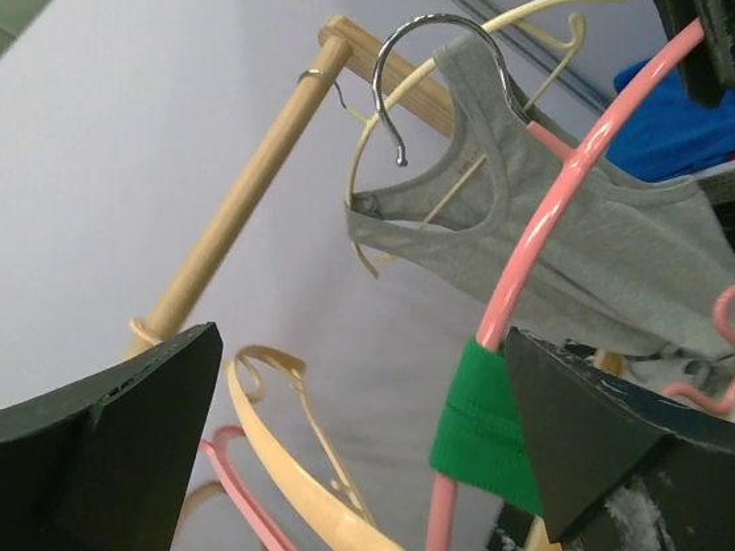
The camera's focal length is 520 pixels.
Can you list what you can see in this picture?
There are pink and cream hangers, a grey sleeveless top, a wooden rack, a green wrap, something blue and dark gripper jaws.
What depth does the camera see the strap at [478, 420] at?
around 179 millimeters
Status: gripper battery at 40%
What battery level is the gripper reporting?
40%
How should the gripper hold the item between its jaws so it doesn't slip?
Grip it firmly at the green wrap
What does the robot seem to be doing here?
Handling a clothes hanger
